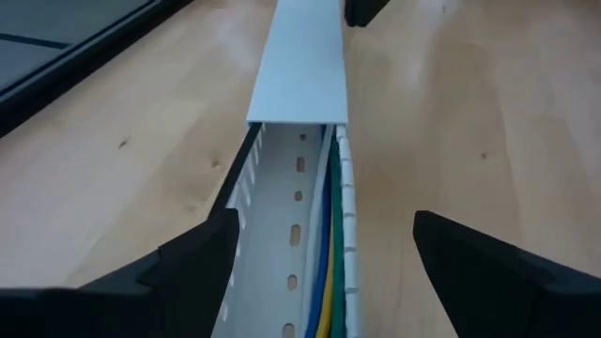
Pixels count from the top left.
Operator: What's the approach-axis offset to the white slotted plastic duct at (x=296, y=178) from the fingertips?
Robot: 7.4 cm.
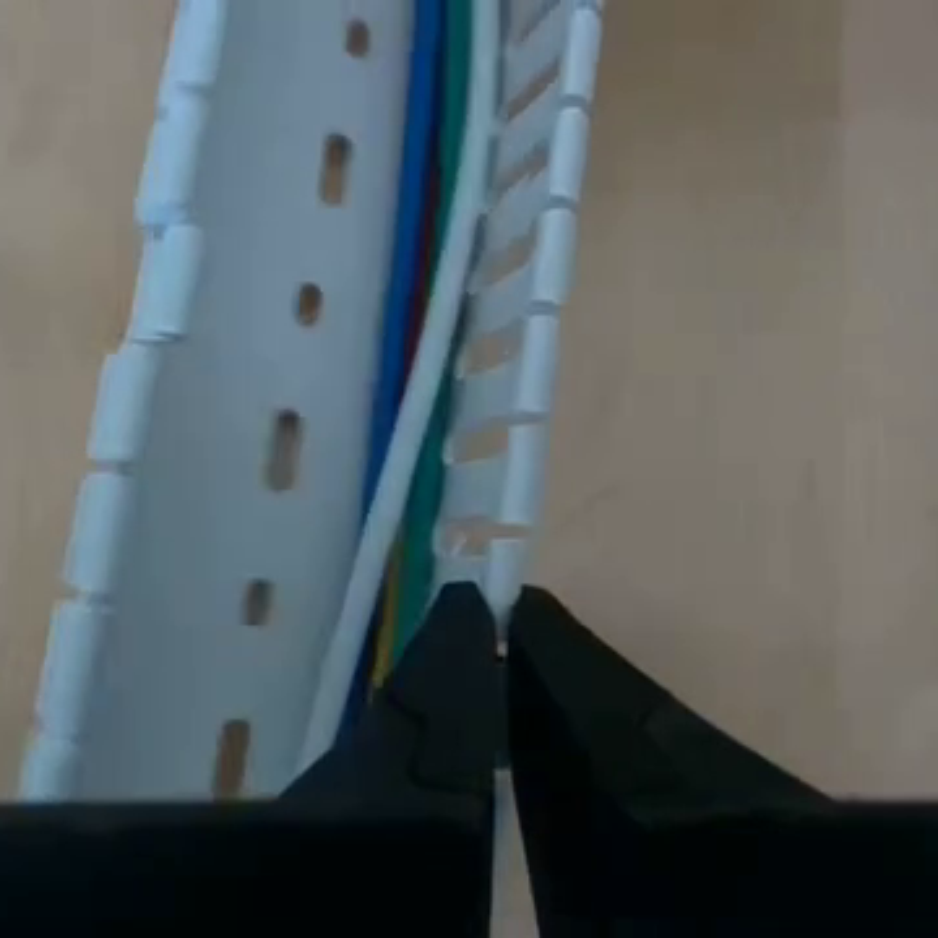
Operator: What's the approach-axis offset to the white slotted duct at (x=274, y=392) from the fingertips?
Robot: 3.8 cm.
